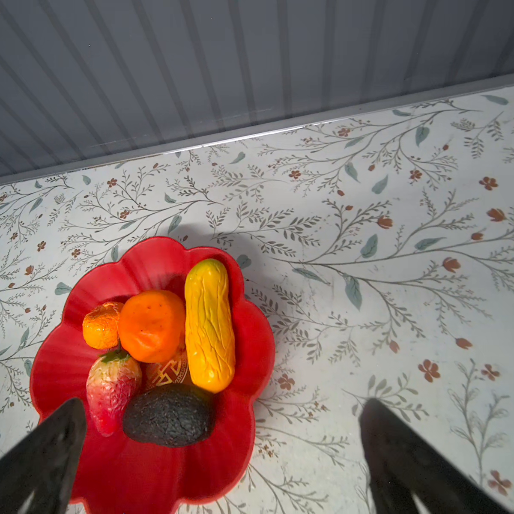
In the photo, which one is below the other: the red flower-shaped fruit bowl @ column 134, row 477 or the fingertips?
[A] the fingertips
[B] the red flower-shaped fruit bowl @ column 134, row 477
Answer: B
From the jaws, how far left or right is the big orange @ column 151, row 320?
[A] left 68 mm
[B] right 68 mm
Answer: A
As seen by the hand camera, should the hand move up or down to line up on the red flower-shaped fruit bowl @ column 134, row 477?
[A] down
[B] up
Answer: A
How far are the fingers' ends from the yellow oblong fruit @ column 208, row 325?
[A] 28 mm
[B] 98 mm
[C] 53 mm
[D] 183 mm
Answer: D
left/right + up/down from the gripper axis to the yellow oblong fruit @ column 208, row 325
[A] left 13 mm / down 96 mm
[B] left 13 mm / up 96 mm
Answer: A
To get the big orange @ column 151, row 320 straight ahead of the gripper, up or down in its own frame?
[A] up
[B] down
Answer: B
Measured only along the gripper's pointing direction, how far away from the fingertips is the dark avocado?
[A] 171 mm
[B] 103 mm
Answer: B
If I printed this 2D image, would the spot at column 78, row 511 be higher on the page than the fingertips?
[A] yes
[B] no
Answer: B
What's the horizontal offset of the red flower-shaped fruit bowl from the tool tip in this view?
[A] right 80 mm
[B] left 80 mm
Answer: B
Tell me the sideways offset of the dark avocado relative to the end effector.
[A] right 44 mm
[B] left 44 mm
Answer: B
